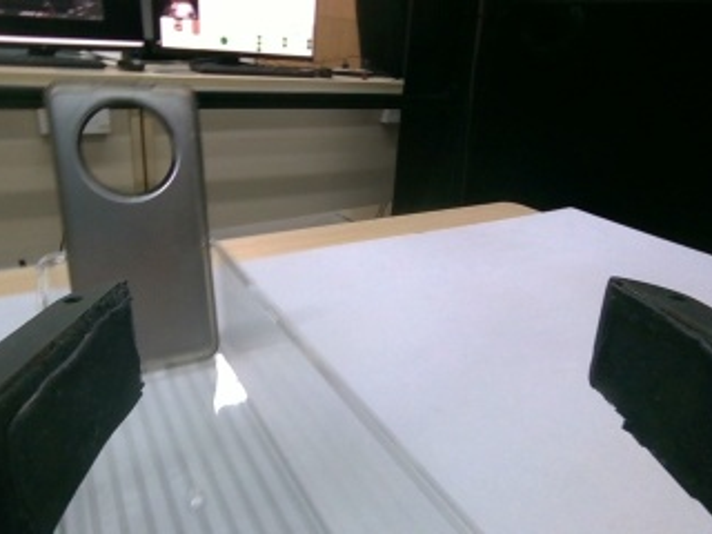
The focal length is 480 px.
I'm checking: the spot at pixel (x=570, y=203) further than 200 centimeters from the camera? No.
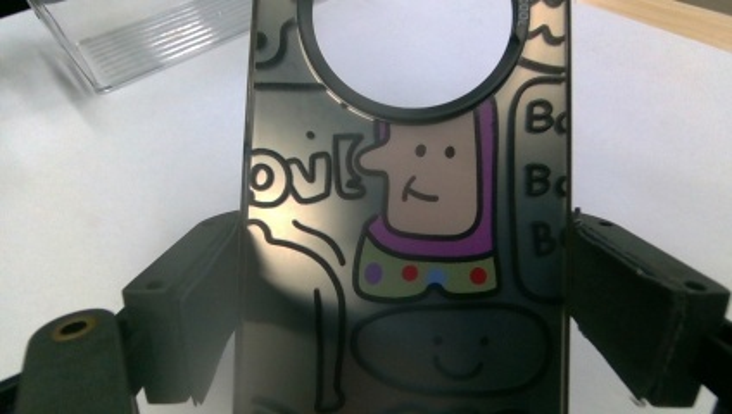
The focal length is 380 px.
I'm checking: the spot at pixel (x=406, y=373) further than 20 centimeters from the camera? No.
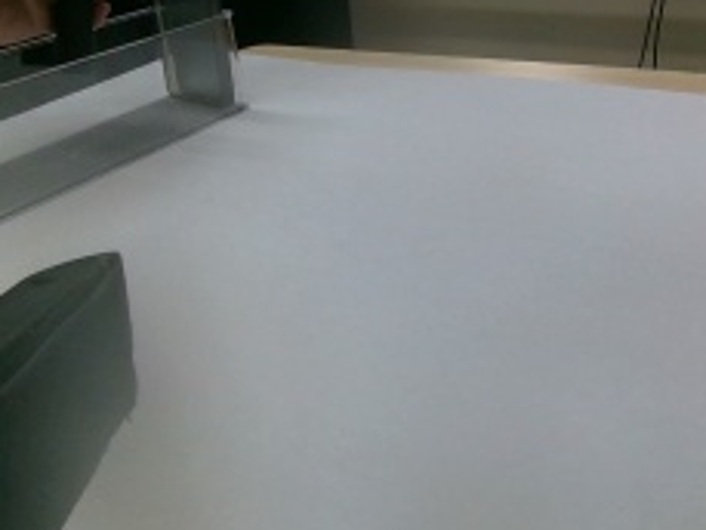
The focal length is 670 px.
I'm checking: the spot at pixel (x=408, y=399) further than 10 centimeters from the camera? Yes.
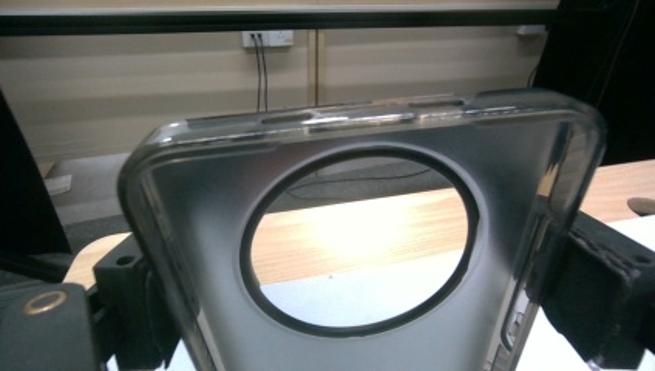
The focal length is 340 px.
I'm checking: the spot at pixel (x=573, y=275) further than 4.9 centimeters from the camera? Yes.
